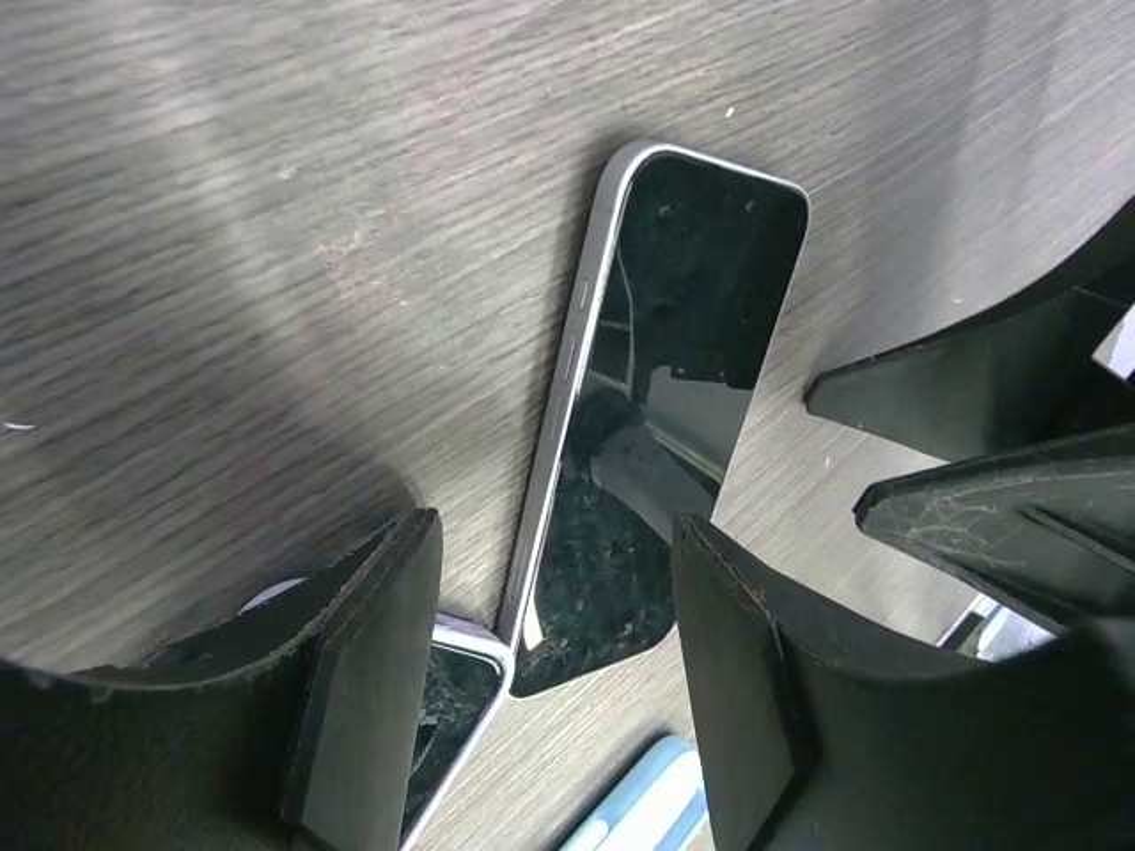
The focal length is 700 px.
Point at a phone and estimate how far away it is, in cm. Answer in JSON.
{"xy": [696, 234], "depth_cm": 16.0}
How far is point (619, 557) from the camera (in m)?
0.193
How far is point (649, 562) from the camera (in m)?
0.203
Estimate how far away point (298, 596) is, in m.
0.093
